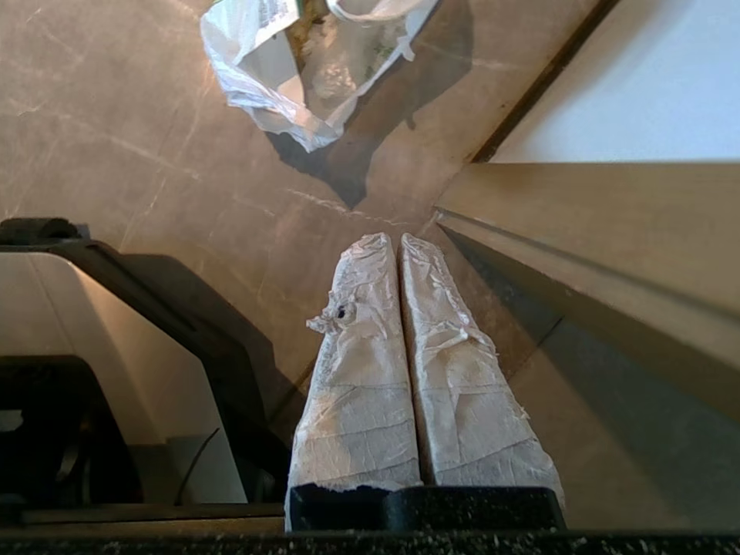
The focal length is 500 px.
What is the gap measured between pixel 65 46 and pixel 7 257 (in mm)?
327

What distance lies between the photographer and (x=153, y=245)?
2.119 feet

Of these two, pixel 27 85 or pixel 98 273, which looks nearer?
pixel 98 273

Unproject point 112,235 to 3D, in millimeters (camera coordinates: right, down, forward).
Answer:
(-335, -55, 637)

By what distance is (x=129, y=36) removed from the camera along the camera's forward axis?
598 mm

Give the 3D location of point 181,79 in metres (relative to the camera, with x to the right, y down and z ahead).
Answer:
(-0.236, -0.247, 0.614)

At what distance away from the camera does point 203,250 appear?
25.76 inches

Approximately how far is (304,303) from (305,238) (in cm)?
8.9

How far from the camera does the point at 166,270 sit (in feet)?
2.145

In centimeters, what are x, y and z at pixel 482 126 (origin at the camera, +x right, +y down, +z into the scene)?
(14.8, -20.1, 67.1)

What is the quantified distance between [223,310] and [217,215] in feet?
0.419

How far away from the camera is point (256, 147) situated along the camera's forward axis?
63.9cm

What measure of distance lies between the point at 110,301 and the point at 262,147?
0.295 metres

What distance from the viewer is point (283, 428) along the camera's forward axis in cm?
71.5

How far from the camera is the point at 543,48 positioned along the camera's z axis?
0.663m

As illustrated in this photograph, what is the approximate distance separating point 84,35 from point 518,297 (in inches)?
25.69

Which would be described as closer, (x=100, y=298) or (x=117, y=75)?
(x=100, y=298)

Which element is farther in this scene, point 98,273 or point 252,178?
point 252,178

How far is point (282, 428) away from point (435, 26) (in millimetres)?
580

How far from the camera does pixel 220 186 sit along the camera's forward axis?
642 mm

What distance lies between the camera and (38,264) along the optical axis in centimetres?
41.5
